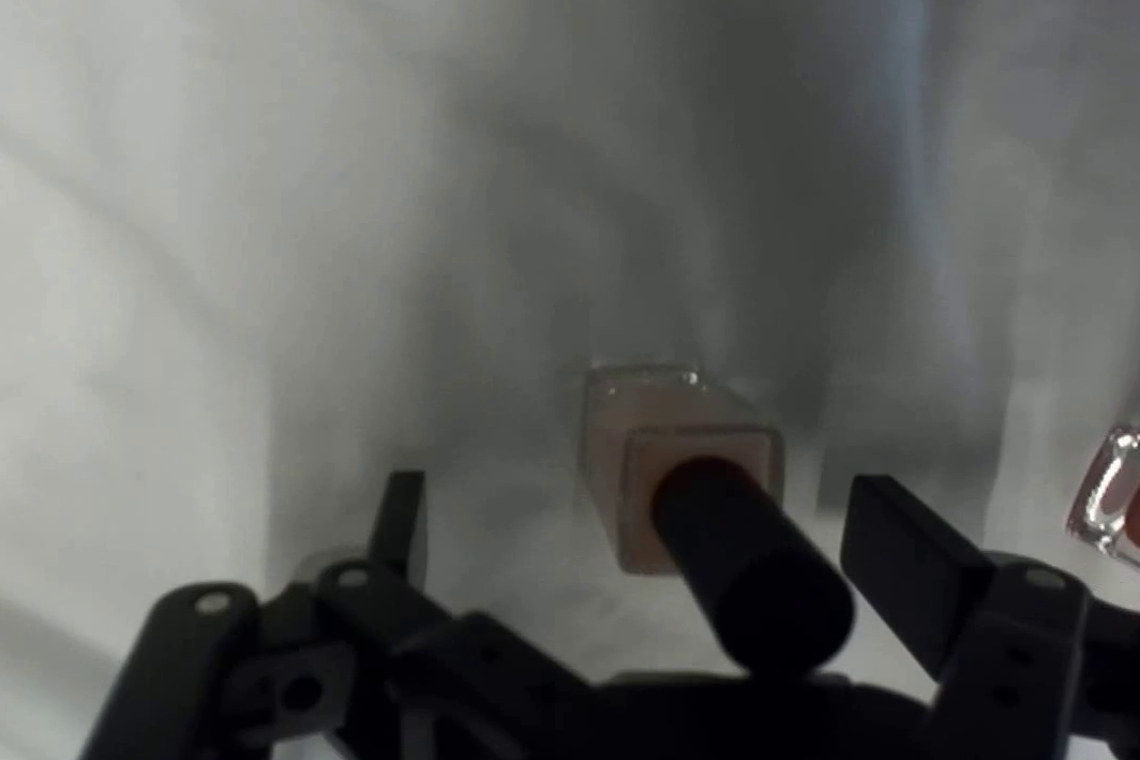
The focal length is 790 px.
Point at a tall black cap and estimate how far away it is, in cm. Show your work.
Position in the image: (754, 569)
Opposite edges: (699, 607), (796, 526)
Size in pixels = sqrt((796 - 699)**2 + (607 - 526)**2) = 126 px
Physical size ~ 1.6 cm
Distance = focal length * physical size / size in pixels = 790 * 1.6 / 126 = 10.0 cm
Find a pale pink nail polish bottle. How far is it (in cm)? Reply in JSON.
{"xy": [647, 462], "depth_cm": 12.5}
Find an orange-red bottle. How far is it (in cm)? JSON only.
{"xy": [1119, 494], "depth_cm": 16.9}
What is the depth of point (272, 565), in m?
0.175
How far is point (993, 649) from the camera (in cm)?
9.2
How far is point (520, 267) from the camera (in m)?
0.159
